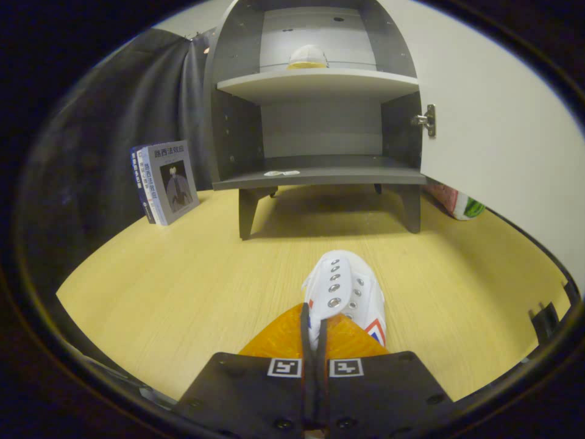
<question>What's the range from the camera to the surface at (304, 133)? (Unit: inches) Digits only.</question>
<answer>18.8</answer>
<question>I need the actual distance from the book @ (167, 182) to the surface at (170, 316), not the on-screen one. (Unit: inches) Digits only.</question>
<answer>16.0</answer>
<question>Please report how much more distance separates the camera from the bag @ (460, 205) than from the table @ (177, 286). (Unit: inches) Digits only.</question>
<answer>2.7</answer>
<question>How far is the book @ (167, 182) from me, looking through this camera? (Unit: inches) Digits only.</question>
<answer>18.1</answer>
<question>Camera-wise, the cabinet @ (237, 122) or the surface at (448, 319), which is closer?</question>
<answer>surface at (448, 319)</answer>
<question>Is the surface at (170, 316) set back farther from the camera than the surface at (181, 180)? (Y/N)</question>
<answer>N</answer>
